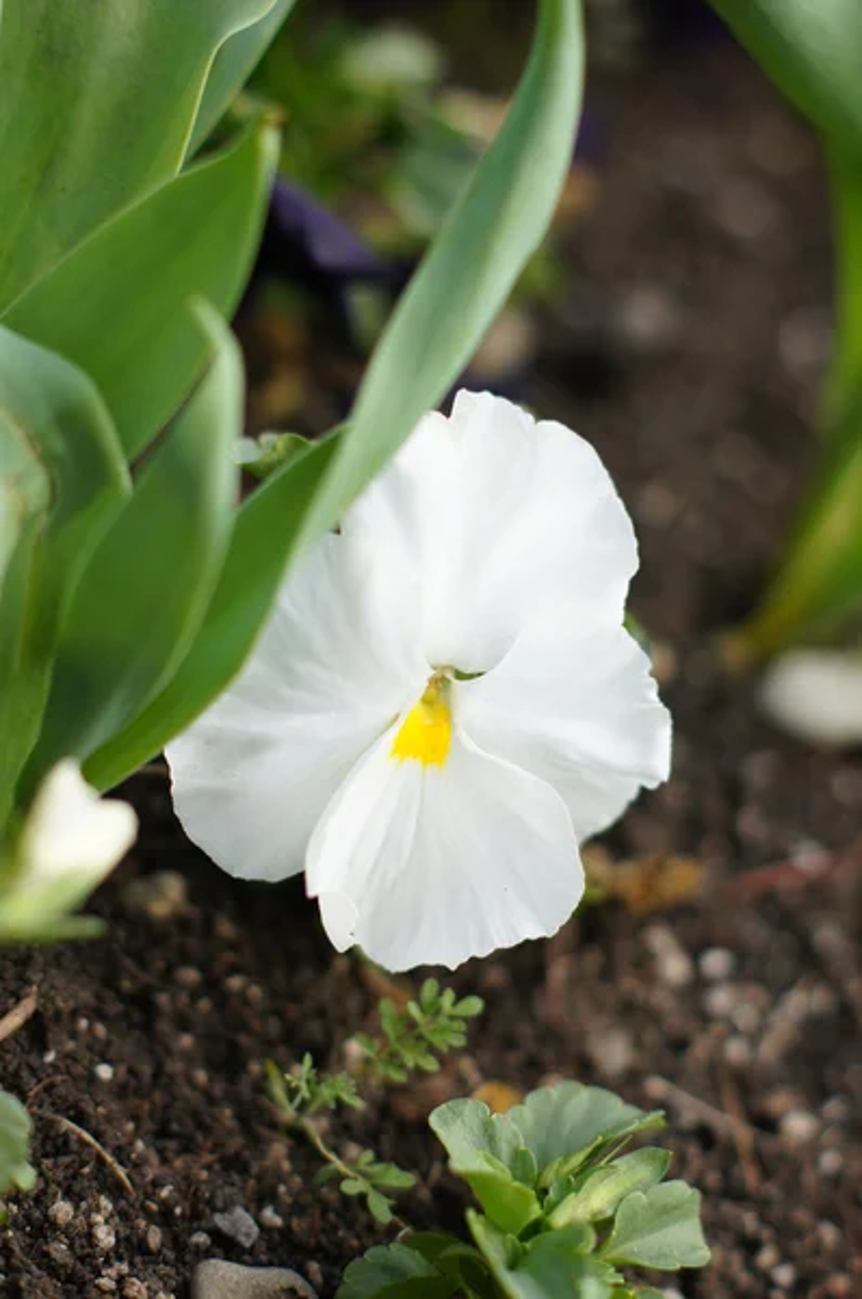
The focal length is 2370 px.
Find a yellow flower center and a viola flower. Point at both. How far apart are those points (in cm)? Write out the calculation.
Yellow flower center: at (427, 728), depth: about 27.7 cm
Viola flower: at (440, 700), depth: about 27.8 cm
Difference in the image plane: about 0.4 cm
Depth difference = 27.8 - 27.7 = 0.1 cm
Total distance = sqrt(difference in the image plane^2 + depth difference^2) = sqrt(0.4^2 + 0.1^2) = 0.4 cm
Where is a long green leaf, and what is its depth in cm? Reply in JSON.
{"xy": [150, 572], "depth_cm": 25.3}
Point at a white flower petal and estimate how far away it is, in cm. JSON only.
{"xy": [297, 715], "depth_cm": 26.8}
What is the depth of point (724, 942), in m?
0.38
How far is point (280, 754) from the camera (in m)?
0.27
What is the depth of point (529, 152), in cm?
26.2
